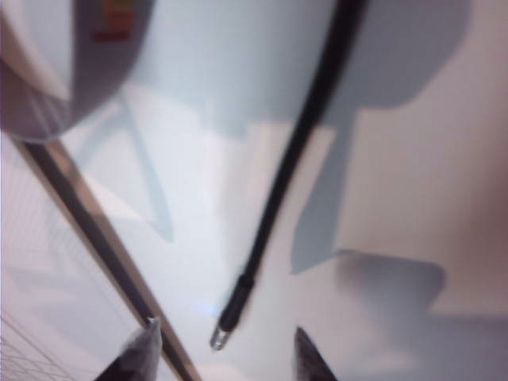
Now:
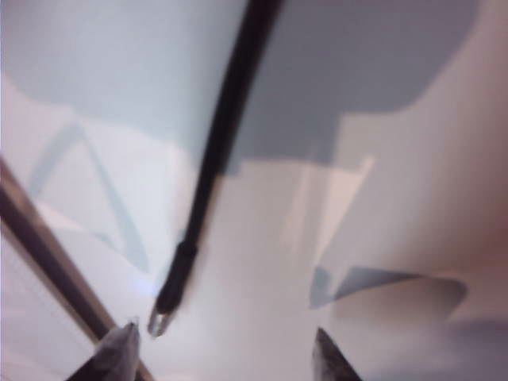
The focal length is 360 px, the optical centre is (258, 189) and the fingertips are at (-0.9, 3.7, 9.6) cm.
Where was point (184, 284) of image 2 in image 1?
[242, 309]
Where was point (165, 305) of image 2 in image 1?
[226, 324]
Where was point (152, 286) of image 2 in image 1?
[213, 307]
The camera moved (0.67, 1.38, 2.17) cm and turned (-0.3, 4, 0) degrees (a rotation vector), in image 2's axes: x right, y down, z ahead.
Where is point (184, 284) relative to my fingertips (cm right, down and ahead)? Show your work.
In image 1: (242, 309)
Lens distortion: small
Corrected for the turn = (242, 309) rotated by (0.3, -4, 0) degrees = (217, 308)
Disparity in x = 217 − 184 = 33 px
Pixels from centre = 217 − 258 = -41 px
Depth = (focal length × move right − pixels from centre × move ahead) ÷ disparity = (360 × 0.67 − (-41) × 2.17) ÷ 33 = (241.2 − (-88.97)) ÷ 33 = 330.17 ÷ 33 = 10.0 cm
Right of the camera = (x − centre x) × depth ÷ focal length = (184 − 258) × 10.0 ÷ 360 = -2.1 cm
Down from the camera = (y − centre y) × depth ÷ focal length = (284 − 189) × 10.0 ÷ 360 = 2.6 cm
From the fingertips = (right, down, depth) − fingertips = (-2.1, 2.6, 10.0) − (-0.9, 3.7, 9.6) = (-1.2, -1.1, 0.4) cm
Between the fingers? maybe
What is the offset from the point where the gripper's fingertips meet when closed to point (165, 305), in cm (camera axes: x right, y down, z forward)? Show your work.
In image 1: (226, 324)
Lens distortion: small
Corrected for the turn = (226, 324) rotated by (0.3, -4, 0) degrees = (201, 323)
Disparity in x = 201 − 165 = 36 px
Pixels from centre = 201 − 258 = -57 px
Depth = (focal length × move right − pixels from centre × move ahead) ÷ disparity = (360 × 0.67 − (-57) × 2.17) ÷ 36 = (241.2 − (-123.69)) ÷ 36 = 364.89 ÷ 36 = 10.1 cm
Right of the camera = (x − centre x) × depth ÷ focal length = (165 − 258) × 10.1 ÷ 360 = -2.6 cm
Down from the camera = (y − centre y) × depth ÷ focal length = (305 − 189) × 10.1 ÷ 360 = 3.3 cm
From the fingertips = (right, down, depth) − fingertips = (-2.6, 3.3, 10.1) − (-0.9, 3.7, 9.6) = (-1.7, -0.4, 0.5) cm
Between the fingers? maybe
